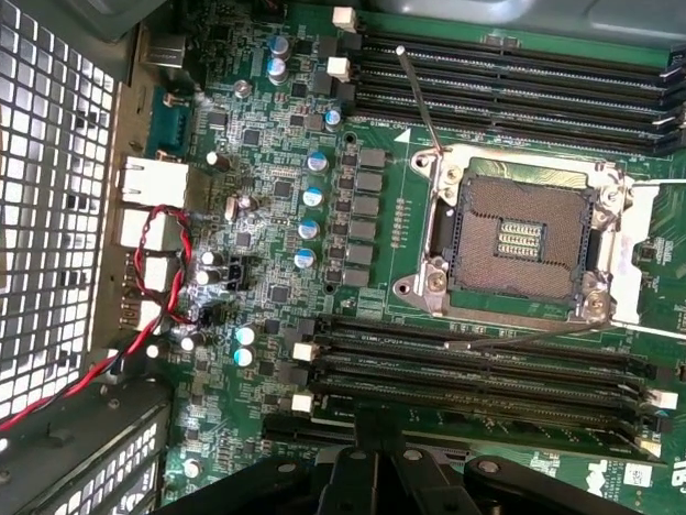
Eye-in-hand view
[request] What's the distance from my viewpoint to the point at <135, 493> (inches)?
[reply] 6.8 inches or so.
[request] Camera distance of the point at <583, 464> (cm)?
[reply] Around 19.1 centimetres.
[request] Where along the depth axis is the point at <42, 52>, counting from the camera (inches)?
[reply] The point at <42, 52> sits about 4.6 inches away.
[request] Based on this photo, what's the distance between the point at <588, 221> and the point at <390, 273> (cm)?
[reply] 8.9 centimetres or so.
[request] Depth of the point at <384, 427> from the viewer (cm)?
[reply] The camera is 12.8 centimetres from the point at <384, 427>.
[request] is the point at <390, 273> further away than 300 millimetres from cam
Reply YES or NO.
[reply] NO
